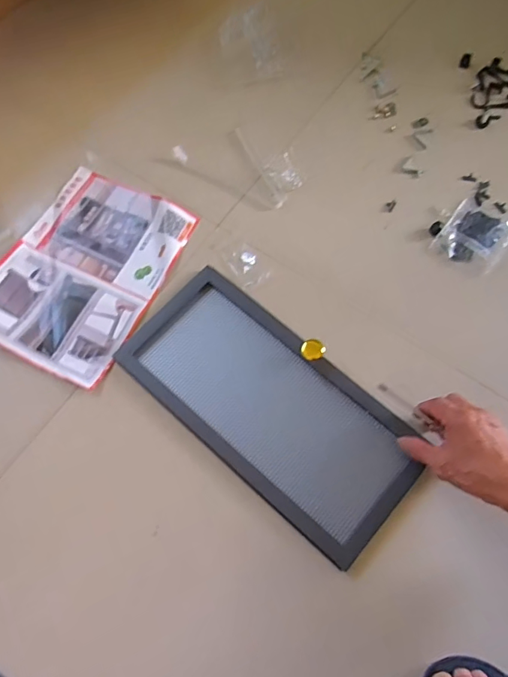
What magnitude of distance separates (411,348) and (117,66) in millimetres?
653

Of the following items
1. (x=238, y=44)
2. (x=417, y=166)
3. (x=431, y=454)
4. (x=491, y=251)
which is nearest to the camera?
(x=431, y=454)

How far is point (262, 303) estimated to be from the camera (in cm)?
62.9

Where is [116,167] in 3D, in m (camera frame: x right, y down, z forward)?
(-0.199, -0.247, 0.720)

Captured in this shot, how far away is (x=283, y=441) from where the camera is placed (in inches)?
21.66

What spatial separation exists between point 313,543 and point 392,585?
3.61 inches

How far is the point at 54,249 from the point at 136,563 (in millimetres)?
419

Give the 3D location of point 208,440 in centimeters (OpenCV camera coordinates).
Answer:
(-5.2, 11.9, 55.6)

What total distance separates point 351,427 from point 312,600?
18.9 centimetres

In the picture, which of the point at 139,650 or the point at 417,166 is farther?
the point at 417,166

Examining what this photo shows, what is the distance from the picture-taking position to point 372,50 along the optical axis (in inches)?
30.83

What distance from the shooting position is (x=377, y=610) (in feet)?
1.572

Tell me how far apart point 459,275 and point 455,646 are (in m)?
0.433

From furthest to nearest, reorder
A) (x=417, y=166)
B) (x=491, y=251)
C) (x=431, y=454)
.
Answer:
(x=417, y=166)
(x=491, y=251)
(x=431, y=454)

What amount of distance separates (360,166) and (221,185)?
0.205 metres

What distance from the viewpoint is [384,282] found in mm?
627

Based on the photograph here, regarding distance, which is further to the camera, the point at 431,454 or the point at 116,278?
the point at 116,278

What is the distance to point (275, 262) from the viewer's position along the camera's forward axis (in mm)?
650

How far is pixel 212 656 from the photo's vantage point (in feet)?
1.605

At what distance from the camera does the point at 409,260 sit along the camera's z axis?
0.636 metres

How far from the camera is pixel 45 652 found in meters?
0.487

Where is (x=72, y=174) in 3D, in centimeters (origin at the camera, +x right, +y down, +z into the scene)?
(-26.1, -23.5, 71.6)

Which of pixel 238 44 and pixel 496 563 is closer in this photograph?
pixel 496 563
